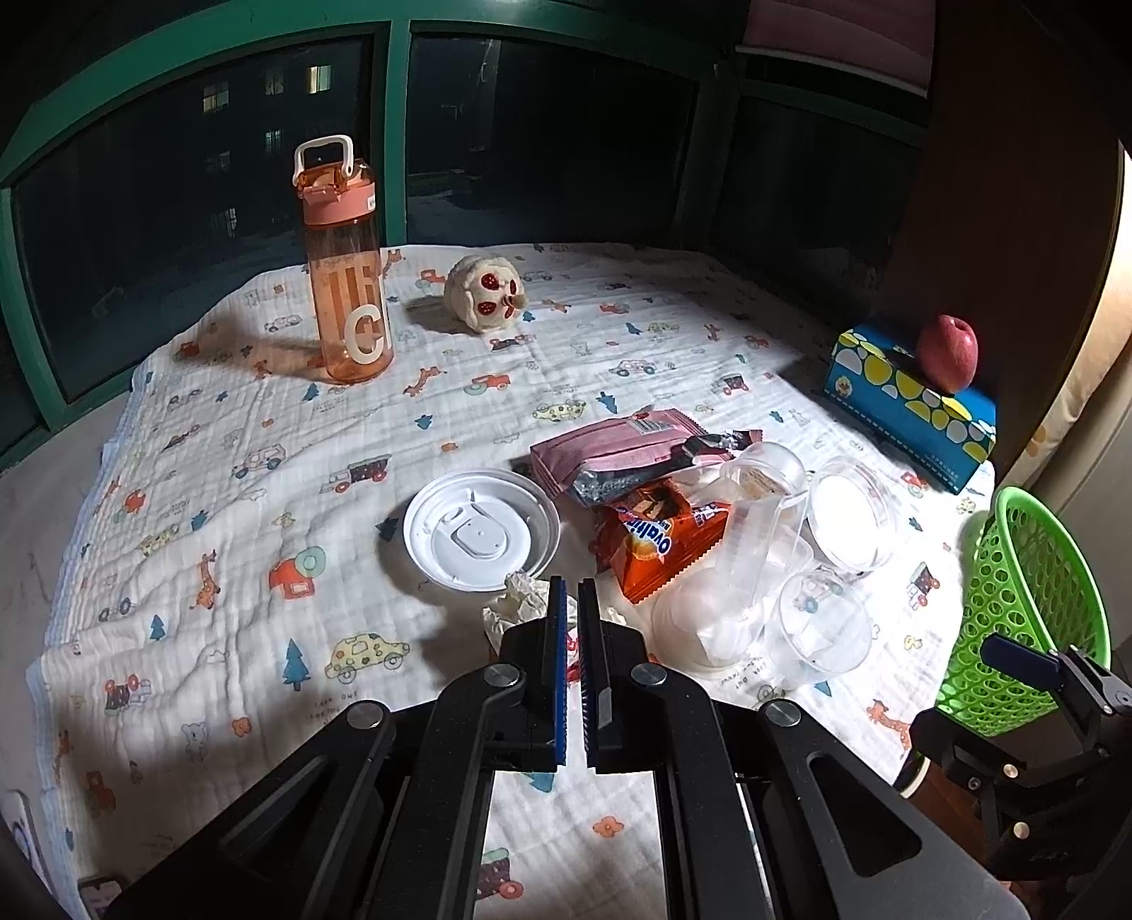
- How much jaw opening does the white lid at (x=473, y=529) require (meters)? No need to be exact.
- 0.10 meters
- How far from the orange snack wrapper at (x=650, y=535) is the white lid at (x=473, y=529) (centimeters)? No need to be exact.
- 11 centimeters
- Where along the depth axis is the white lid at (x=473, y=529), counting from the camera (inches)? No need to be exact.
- 11 inches
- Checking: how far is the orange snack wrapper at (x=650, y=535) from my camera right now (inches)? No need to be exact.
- 9 inches
